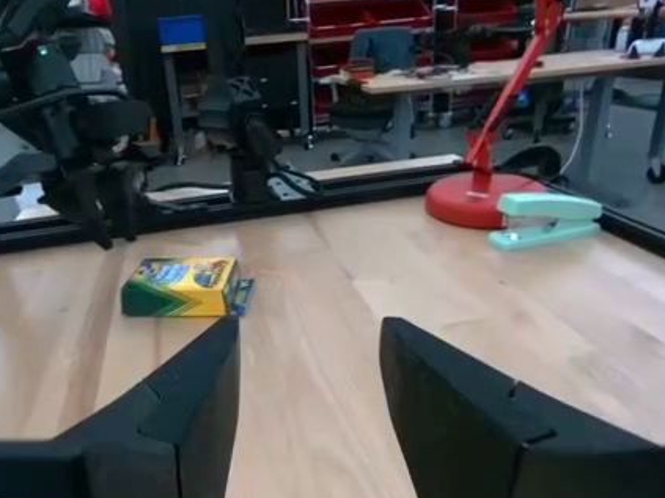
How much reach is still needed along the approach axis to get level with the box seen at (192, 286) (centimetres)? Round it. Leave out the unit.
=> 32
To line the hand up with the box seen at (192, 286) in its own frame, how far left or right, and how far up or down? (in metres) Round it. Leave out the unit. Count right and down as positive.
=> (-0.07, 0.14)
